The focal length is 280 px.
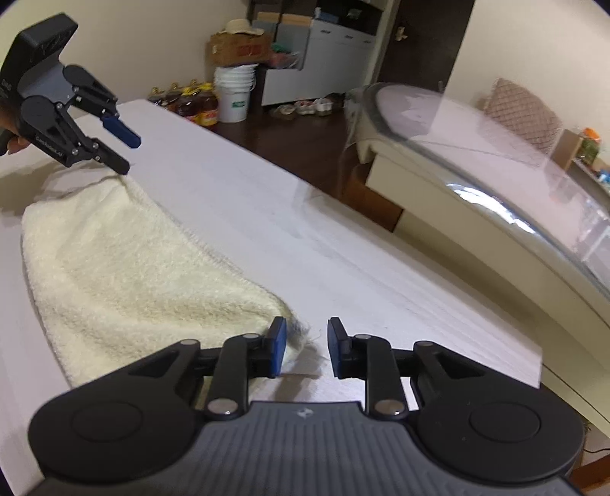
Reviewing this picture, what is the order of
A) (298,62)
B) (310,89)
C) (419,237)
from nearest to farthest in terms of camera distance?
1. (419,237)
2. (298,62)
3. (310,89)

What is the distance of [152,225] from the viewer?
23.1 cm

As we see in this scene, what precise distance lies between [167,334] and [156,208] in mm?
142

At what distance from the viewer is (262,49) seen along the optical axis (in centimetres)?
164.1

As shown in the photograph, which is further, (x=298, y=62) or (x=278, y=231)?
(x=298, y=62)

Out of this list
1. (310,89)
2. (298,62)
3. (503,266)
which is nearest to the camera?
(503,266)

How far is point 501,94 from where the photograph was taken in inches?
39.44

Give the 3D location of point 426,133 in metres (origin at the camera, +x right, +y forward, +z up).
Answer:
(0.137, 0.279, 0.142)

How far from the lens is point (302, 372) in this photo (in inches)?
6.78

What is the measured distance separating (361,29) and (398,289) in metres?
3.325

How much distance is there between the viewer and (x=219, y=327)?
177 mm

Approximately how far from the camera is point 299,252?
24.5 centimetres

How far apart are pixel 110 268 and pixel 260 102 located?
216.0 cm

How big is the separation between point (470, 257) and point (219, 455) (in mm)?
305

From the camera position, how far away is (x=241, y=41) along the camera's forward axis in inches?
58.43

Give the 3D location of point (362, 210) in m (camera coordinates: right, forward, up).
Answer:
(0.069, 0.340, 0.060)

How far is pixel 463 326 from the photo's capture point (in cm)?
22.0

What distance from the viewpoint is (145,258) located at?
0.202 meters

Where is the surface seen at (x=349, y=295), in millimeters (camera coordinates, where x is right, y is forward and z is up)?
(35, 223, -28)

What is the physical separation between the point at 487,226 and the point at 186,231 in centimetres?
28.3

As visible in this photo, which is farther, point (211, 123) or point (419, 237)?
point (211, 123)

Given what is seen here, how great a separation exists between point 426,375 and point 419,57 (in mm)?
3374

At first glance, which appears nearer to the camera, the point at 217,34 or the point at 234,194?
the point at 234,194
